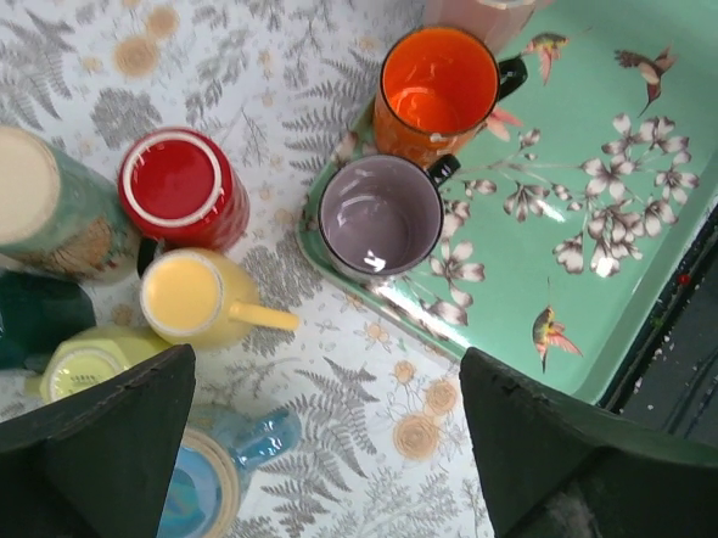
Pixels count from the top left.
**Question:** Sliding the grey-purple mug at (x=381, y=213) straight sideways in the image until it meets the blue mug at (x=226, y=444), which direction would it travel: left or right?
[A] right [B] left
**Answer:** B

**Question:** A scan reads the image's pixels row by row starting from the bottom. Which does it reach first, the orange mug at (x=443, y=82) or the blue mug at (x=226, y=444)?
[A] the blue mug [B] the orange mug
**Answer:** A

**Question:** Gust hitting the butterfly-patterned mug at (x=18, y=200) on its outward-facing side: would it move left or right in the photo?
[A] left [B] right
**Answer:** B

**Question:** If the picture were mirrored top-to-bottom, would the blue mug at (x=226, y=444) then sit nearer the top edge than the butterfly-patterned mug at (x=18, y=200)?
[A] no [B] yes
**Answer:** B

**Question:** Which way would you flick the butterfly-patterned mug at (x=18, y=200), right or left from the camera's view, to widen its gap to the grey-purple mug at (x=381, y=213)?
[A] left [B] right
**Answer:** A

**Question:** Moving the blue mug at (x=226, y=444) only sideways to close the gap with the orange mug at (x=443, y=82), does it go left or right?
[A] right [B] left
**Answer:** A

